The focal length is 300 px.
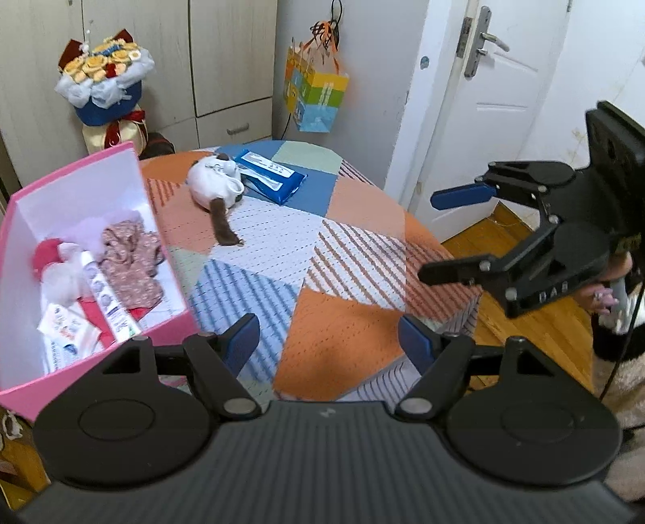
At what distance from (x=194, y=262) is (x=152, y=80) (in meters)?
0.806

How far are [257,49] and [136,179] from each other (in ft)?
2.865

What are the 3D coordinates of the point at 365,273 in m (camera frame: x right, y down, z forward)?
(0.049, 0.031, 0.363)

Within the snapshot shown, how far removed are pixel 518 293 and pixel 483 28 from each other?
0.792m

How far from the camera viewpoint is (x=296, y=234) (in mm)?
394

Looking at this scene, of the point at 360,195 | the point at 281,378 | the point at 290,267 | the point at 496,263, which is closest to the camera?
the point at 496,263

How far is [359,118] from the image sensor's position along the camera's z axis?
82.0cm

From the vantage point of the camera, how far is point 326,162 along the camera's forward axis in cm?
53.8

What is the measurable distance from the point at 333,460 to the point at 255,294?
29.2 centimetres

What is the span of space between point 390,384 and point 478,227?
1.474m

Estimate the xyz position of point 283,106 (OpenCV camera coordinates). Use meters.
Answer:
(-0.176, -0.590, 1.152)

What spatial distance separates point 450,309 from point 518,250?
204mm

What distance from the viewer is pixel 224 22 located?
77.3 cm

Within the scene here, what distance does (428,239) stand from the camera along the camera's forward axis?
0.427m

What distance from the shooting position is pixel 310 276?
35.1 centimetres

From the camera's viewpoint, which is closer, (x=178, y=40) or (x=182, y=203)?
(x=182, y=203)

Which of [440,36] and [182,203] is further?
[440,36]

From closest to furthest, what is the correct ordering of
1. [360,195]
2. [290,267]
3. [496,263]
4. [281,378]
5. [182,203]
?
1. [496,263]
2. [281,378]
3. [290,267]
4. [182,203]
5. [360,195]

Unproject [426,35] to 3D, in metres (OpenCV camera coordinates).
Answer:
(0.237, -0.497, 0.545)

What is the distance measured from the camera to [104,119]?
54.6cm

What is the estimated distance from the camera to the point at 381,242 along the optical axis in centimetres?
40.4

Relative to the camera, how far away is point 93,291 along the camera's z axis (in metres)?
0.251

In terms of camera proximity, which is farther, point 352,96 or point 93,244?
point 352,96
